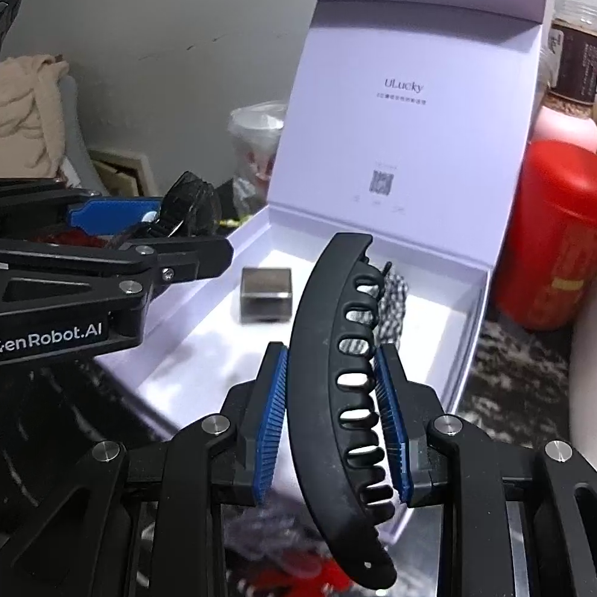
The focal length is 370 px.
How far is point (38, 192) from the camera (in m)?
0.130
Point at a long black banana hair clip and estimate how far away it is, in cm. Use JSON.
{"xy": [333, 386], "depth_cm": 10.9}
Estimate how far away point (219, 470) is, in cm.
6.8
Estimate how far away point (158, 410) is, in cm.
18.8
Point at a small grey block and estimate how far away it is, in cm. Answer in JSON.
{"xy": [266, 292], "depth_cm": 30.0}
